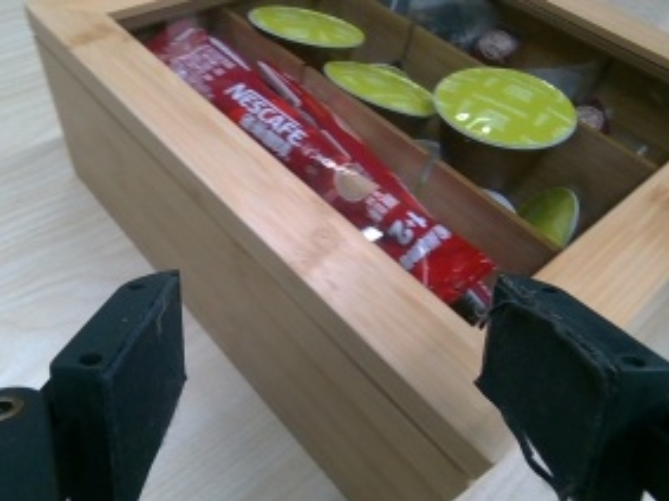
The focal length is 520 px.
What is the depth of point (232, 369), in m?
0.207
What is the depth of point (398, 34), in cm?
24.8
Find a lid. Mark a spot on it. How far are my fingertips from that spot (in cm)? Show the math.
Where the fingertips would meet: at (336, 317), depth ≈ 11.4 cm
Lid: at (499, 105), depth ≈ 19.4 cm
Forward = object depth - fingertip depth = 19.4 - 11.4 = 8.0 cm
Right of the fingertips ≈ 6.9 cm
Down from the fingertips ≈ -7.5 cm
Total distance = √(forward² + right² + down²) = √(8.0² + 6.9² + (-7.5)²) = 13.0 cm
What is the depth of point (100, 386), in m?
0.067
